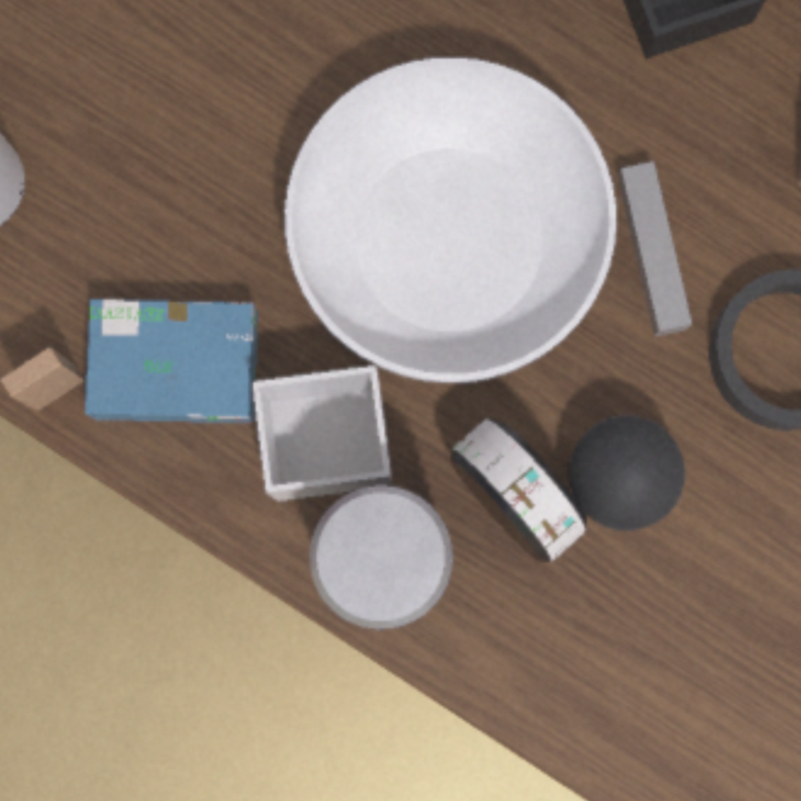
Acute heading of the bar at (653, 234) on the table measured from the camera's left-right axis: 78°
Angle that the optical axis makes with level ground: 81°
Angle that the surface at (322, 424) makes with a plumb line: 90°
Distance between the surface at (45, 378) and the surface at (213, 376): 94mm
